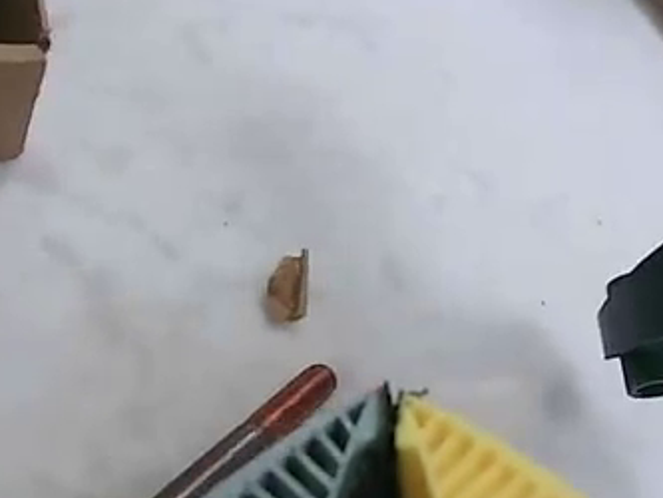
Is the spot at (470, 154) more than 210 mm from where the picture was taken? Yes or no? yes
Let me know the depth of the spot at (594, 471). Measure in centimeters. The spot at (594, 471) sits about 28.0 cm away.
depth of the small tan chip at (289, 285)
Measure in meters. Approximately 0.268 m.
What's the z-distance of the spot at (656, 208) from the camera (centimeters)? 37.2 cm.
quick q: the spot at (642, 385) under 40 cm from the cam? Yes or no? yes
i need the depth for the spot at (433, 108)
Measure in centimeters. About 35.0 cm.
